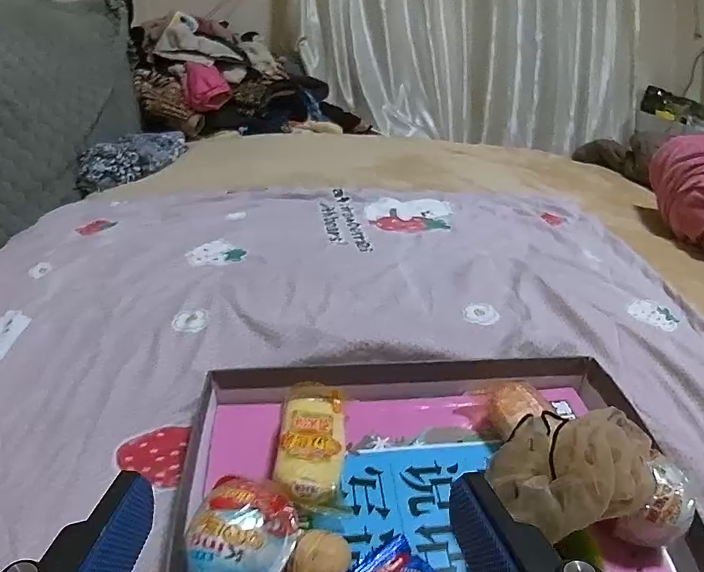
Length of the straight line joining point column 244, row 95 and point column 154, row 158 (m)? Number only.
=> 0.68
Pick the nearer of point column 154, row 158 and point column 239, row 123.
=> point column 154, row 158
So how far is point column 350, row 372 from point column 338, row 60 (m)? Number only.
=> 2.24
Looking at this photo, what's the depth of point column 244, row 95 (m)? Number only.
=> 1.60
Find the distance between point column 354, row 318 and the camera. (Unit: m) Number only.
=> 0.42
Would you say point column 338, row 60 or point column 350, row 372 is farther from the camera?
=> point column 338, row 60
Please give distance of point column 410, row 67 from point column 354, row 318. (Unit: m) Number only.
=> 2.21
